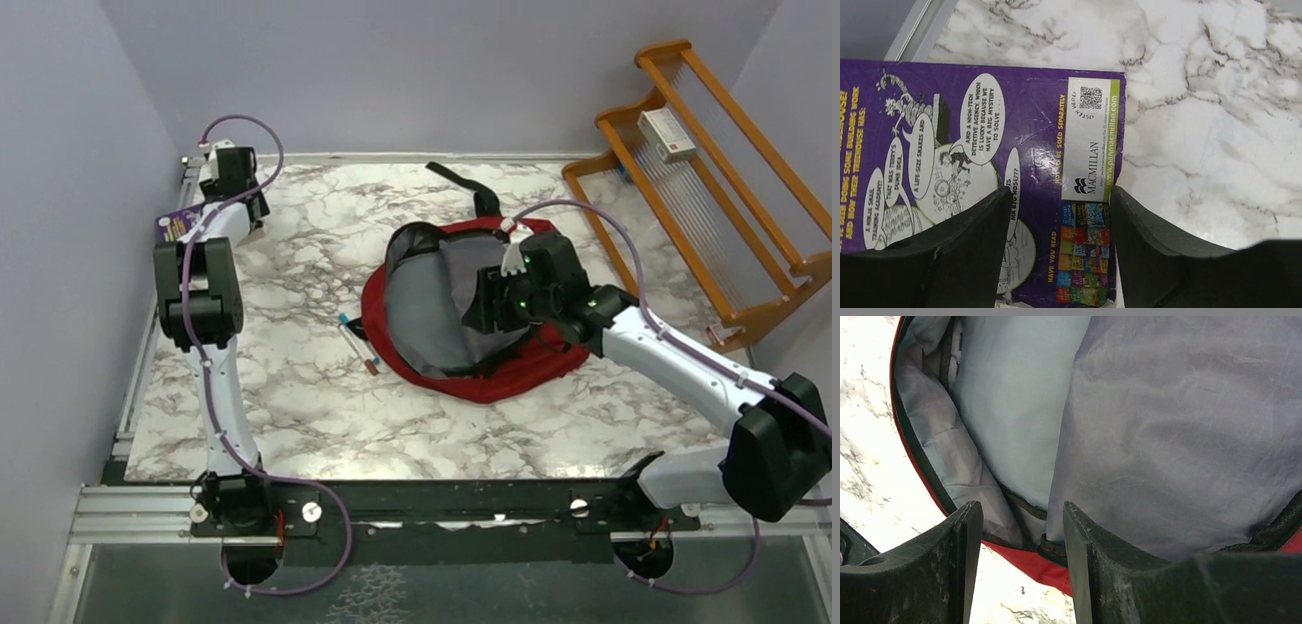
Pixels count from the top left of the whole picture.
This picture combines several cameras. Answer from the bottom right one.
[request] Determine the axial distance between the fingertips and the student bag at [1168, 425]. Answer in meters. A rough figure will do.
[reply] 0.05
[request] right shift needed to reach the student bag at [1168, 425]? (yes/no)
[reply] Yes
